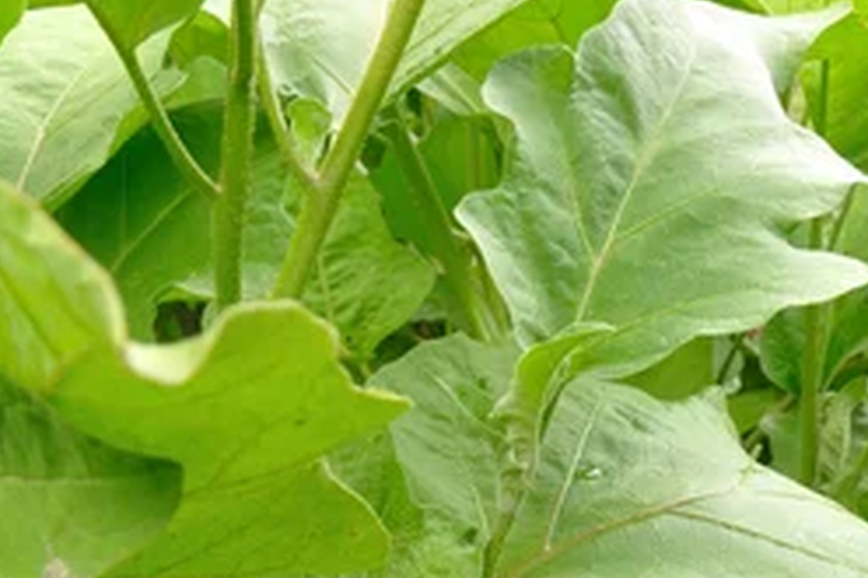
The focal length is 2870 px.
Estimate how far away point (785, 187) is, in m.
1.134
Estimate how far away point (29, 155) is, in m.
1.165
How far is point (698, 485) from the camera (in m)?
1.202
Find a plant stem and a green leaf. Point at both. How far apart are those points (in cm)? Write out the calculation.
Plant stem: pixel (236, 113), depth ≈ 103.7 cm
Green leaf: pixel (656, 187), depth ≈ 116.2 cm
Gap in the image plane ≈ 17.1 cm
Depth gap = 116.2 − 103.7 = 12.5 cm
Straight-line distance = √(gap in the image plane² + depth gap²) = √(17.1² + 12.5²) = 21.2 cm
